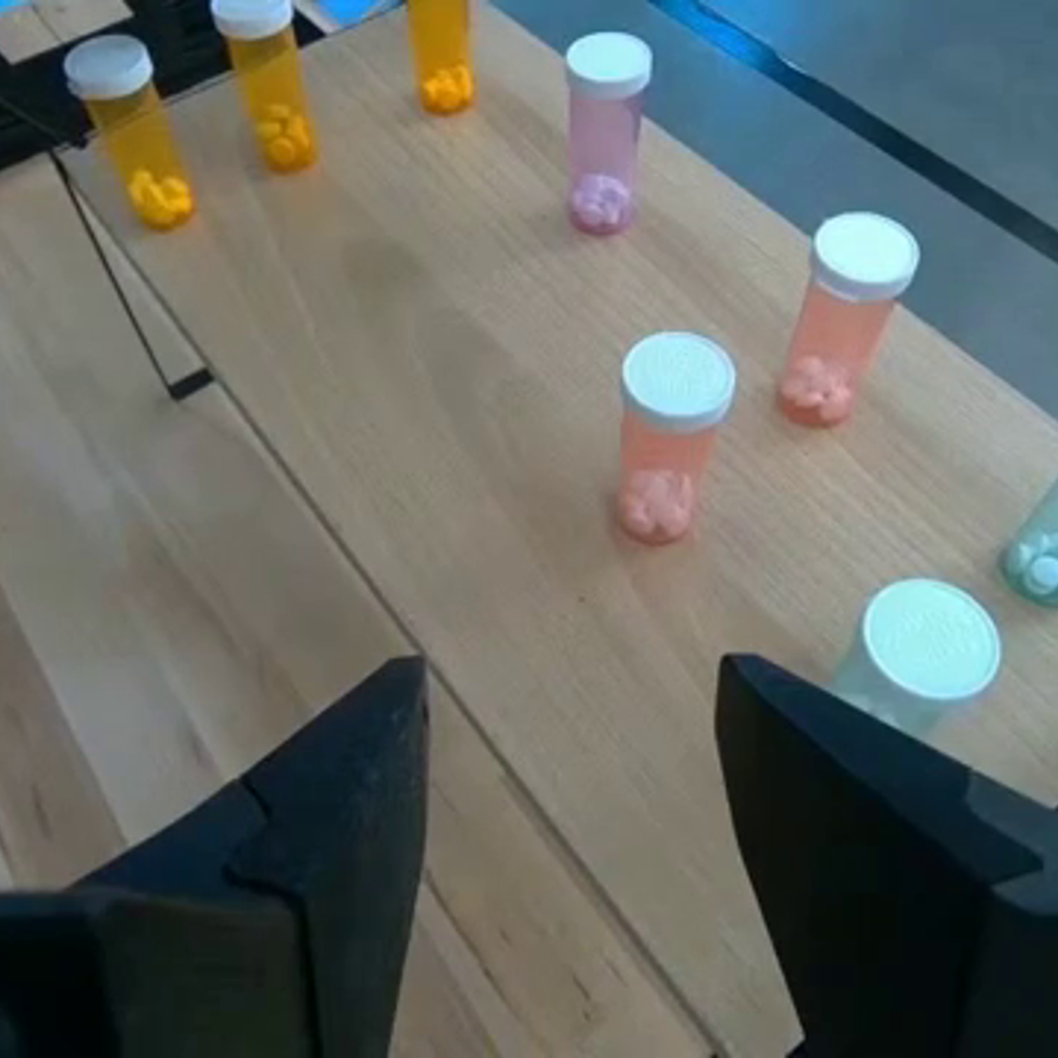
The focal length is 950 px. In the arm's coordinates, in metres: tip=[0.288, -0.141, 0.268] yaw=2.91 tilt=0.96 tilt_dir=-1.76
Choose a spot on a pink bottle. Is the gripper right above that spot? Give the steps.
Pink bottle: at (862, 245)
Where the gripper would land: (576, 1025)
Error right in the picture ≈ 0.078 m
Error up in the picture ≈ 0.151 m
Picture right, in the arm's axes = (cos(yaw), sin(yaw)) = (cos(2.91), sin(2.91)) = (-0.973, 0.230)
Picture up, in the arm's axes = (-sin(yaw), cos(yaw)) = (-0.230, -0.973)
Move = error right · picture right + error up · picture up = 0.078 · (-0.973, 0.230) + 0.151 · (-0.230, -0.973) = (-0.111, -0.129) m
Goal = tip + move = (0.288, -0.141) + (-0.111, -0.129) = (0.177, -0.270) m
Length of the move = √((-0.111)² + (-0.129)²) = 0.170 m
Lined up (within 0.02 m)? 0.170 ≥ 0.02, so no
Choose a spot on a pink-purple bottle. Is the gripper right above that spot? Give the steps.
Pink-purple bottle: at (606, 60)
Where the gripper would land: (576, 1025)
Error right in the picture ≈ 0.018 m
Error up in the picture ≈ 0.236 m
Picture right, in the arm's axes = (cos(yaw), sin(yaw)) = (cos(2.91), sin(2.91)) = (-0.973, 0.230)
Picture up, in the arm's axes = (-sin(yaw), cos(yaw)) = (-0.230, -0.973)
Move = error right · picture right + error up · picture up = 0.018 · (-0.973, 0.230) + 0.236 · (-0.230, -0.973) = (-0.072, -0.225) m
Goal = tip + move = (0.288, -0.141) + (-0.072, -0.225) = (0.216, -0.366) m
Length of the move = √((-0.072)² + (-0.225)²) = 0.236 m
Lined up (within 0.02 m)? 0.236 ≥ 0.02, so no
